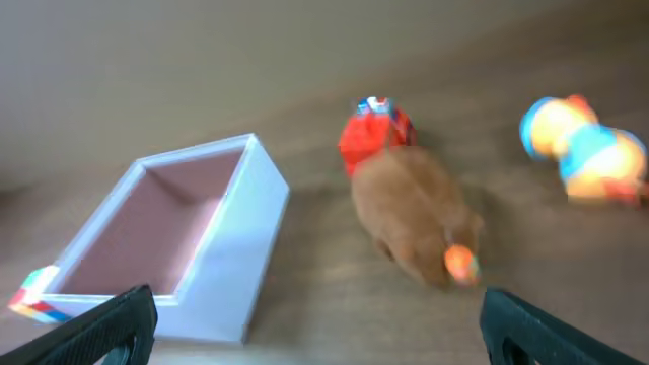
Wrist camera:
> Does the TCP fall short of the duck after 70 millimetres along its heading?
Yes.
> tcp to the plush along the approach axis, how far
Around 133 millimetres.
> Distance between end-effector fingertips and the red car?
Around 246 millimetres.
> How should I move, left or right, to get my gripper in line with the duck?
Right.
> left/right distance from the fingertips to the plush
67 millimetres to the right.
